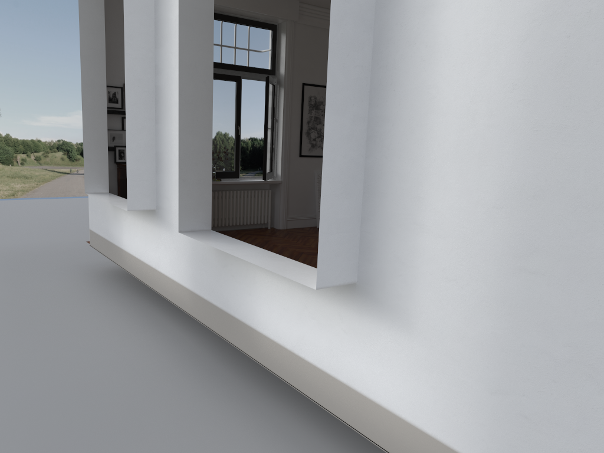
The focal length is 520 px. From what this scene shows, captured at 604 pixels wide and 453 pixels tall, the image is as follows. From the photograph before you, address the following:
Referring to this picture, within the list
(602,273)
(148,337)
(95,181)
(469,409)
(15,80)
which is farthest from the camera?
(15,80)

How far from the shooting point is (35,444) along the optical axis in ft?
11.5

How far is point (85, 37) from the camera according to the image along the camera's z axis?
628 cm

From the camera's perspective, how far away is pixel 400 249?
2.72 meters

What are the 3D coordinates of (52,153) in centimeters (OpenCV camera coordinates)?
(-489, -167, 1026)

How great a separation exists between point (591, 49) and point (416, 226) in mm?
1073

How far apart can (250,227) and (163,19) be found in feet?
16.9

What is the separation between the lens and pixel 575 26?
76.1 inches

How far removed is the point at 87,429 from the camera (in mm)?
3692

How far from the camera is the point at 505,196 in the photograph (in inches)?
87.2

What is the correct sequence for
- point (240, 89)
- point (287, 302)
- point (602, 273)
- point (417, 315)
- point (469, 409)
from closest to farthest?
1. point (602, 273)
2. point (469, 409)
3. point (417, 315)
4. point (287, 302)
5. point (240, 89)

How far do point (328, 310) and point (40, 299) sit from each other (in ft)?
15.1

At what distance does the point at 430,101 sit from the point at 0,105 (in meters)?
9.57

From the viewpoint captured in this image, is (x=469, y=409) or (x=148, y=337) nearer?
(x=469, y=409)

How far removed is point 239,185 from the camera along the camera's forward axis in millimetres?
9488

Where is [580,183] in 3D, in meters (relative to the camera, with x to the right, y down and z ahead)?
(1.04, -0.21, 1.96)

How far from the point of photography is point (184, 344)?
524 cm

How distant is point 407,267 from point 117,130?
20.1 ft

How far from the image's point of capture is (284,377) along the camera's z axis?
12.2 ft

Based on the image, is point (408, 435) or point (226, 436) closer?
point (408, 435)

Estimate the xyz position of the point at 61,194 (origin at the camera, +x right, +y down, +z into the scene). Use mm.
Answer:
(-4832, -862, 10486)

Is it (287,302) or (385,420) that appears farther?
(287,302)

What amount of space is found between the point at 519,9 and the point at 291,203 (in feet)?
25.4
